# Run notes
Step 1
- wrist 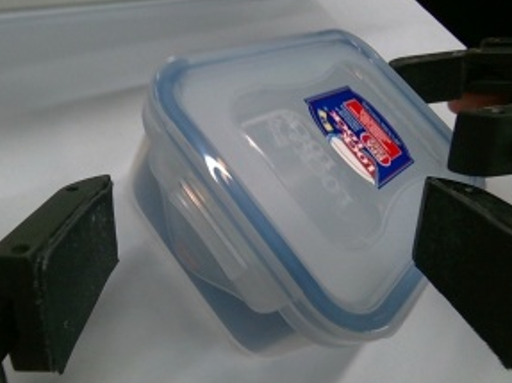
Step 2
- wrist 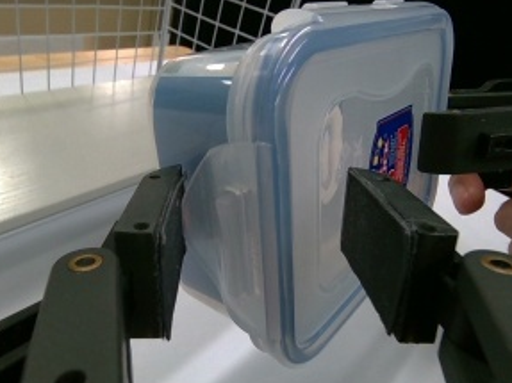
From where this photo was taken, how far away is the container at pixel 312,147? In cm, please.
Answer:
10.2
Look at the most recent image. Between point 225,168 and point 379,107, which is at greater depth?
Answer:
point 379,107
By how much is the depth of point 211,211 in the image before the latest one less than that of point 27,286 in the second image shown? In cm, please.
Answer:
10.7
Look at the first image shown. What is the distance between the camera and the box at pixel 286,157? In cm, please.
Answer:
10.6
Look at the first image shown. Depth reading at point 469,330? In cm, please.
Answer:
19.1
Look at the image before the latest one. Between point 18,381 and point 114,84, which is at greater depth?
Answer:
point 114,84
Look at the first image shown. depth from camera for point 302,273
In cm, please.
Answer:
8.9
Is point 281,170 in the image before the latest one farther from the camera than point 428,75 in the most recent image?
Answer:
no
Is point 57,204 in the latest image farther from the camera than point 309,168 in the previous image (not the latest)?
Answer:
yes
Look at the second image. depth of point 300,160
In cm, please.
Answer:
9.8
